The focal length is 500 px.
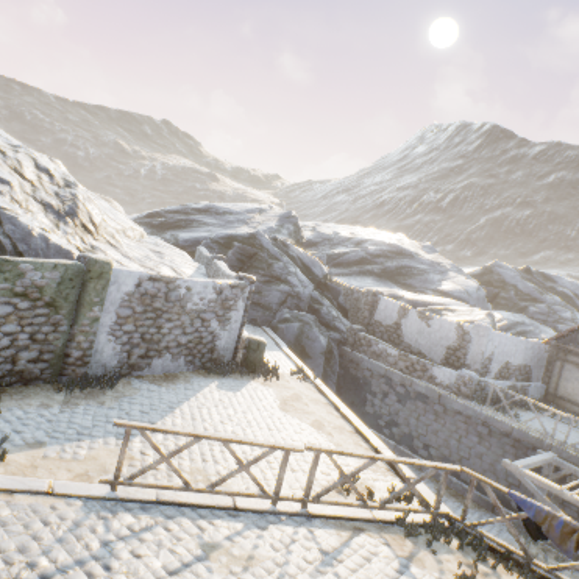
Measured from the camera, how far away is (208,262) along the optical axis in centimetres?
2384

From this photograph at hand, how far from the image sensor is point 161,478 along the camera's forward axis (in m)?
9.59

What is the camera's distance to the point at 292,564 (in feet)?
27.1

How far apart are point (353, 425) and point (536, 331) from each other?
1011 inches

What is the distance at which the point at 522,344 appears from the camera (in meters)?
24.1

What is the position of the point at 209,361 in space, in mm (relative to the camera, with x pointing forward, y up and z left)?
(16672, -2317, 2646)

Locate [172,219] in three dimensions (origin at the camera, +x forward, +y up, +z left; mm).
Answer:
(34846, 5034, 8335)

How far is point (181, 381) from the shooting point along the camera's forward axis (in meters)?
14.9

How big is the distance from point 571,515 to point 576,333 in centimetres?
887

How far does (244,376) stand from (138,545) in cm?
934

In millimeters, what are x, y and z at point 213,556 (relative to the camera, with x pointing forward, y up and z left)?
(7918, -3993, 1170)

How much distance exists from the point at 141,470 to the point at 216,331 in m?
7.94

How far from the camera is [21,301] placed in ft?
36.7

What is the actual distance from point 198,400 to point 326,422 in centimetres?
376

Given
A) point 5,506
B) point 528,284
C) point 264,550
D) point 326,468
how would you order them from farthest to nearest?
point 528,284
point 326,468
point 264,550
point 5,506

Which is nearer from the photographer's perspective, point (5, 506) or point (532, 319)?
point (5, 506)

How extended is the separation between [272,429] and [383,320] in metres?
14.1

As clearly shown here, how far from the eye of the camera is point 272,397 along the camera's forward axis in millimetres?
15719

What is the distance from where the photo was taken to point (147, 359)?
14.5m

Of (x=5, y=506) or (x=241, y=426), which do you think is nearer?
(x=5, y=506)

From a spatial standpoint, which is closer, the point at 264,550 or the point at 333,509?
the point at 264,550

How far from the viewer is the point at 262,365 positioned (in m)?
17.8

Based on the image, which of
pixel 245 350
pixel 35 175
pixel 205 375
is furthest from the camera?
pixel 35 175
